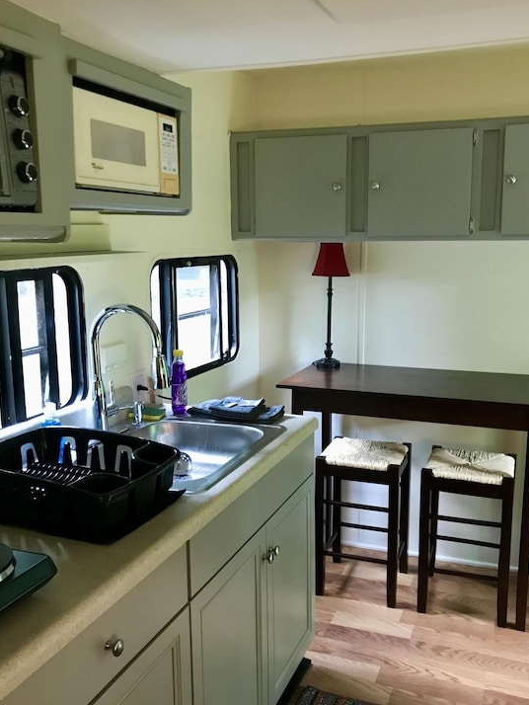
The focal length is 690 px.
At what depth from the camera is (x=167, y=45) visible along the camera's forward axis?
199 cm

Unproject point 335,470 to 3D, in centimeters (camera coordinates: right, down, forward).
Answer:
(32, 53, 309)

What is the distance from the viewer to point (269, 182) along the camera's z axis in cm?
317

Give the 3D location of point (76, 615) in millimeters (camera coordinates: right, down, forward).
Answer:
(-329, 461, 1208)

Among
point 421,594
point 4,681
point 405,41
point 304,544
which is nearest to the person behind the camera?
point 4,681

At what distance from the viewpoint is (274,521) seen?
217 cm

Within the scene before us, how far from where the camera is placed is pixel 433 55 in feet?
10.2

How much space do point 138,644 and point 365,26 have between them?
5.32 feet

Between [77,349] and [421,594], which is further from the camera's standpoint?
[421,594]

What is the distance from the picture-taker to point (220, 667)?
1.82 metres

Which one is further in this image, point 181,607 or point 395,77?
point 395,77

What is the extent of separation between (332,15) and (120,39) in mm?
584

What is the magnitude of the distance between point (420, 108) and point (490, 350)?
45.9 inches

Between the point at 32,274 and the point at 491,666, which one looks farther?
the point at 491,666

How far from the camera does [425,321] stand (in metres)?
3.38

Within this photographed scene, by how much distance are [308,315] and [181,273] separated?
88 centimetres

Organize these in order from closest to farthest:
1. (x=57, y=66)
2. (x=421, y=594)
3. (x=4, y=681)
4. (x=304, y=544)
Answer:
(x=4, y=681) < (x=57, y=66) < (x=304, y=544) < (x=421, y=594)

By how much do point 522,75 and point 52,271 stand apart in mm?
2183

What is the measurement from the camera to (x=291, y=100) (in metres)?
3.38

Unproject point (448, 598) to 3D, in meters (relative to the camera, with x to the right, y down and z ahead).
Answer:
(0.85, 1.14, 3.16)

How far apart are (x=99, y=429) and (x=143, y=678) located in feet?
2.96

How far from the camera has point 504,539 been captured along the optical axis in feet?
9.45

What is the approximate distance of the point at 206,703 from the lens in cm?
175
